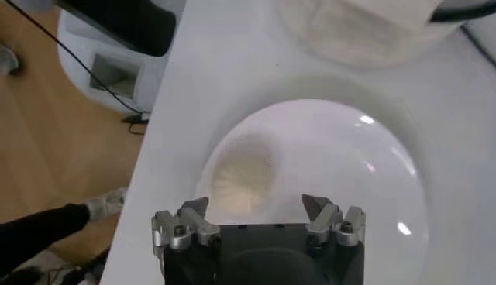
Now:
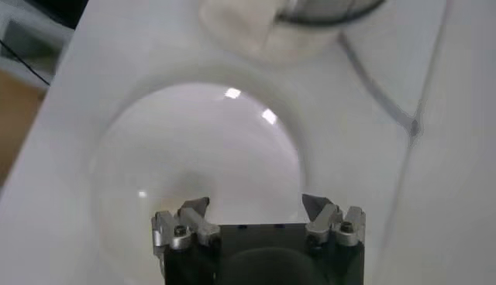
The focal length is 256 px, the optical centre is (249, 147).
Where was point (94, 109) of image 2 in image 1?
[192, 137]
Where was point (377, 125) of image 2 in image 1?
out of view
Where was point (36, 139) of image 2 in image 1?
[143, 171]
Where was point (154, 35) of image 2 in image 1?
[243, 53]
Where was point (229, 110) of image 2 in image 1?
[330, 126]
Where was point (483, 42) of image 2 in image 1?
out of view
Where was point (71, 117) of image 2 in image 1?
[171, 147]
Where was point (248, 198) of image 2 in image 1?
hidden
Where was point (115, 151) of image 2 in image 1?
[216, 179]
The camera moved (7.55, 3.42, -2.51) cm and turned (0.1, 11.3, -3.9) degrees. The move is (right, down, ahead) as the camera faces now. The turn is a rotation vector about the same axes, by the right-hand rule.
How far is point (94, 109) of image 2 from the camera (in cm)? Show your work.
Same point in image 1: (192, 137)
Lens distortion: small
With the camera's turn undone = (192, 137) rotated by (-0.1, -11.3, 3.9) degrees = (137, 131)
Shift in x = 137 - 94 = 43 px
Pixels from centre = 137 - 249 = -112 px
Depth = (focal length × move right - pixels from centre × move ahead) / shift = (256 × 7.55 - (-112) × (-2.51)) / 43 = (1932.8 - 281.12) / 43 = 1651.68 / 43 = 38.4 cm
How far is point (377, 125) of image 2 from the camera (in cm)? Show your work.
Same point in image 1: out of view, so can't triangulate
Estimated depth ≈ 46.6 cm
